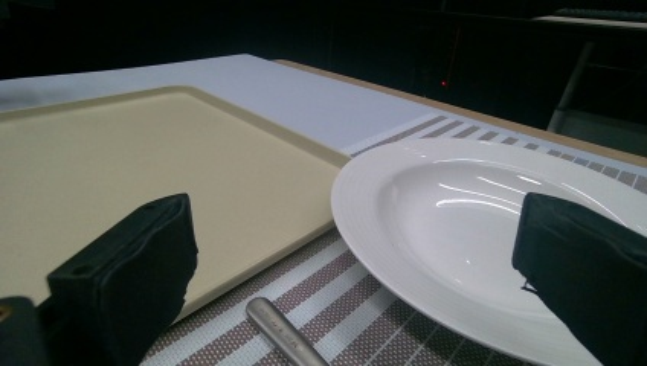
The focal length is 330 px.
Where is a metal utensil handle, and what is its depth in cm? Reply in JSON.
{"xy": [267, 317], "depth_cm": 16.3}
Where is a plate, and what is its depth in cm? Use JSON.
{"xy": [428, 194], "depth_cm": 25.5}
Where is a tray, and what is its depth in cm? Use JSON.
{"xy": [101, 154], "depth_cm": 31.1}
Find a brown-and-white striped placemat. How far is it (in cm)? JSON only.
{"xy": [365, 330], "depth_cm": 16.4}
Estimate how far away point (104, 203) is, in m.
0.243
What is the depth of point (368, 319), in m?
0.169
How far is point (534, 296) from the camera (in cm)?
17.6
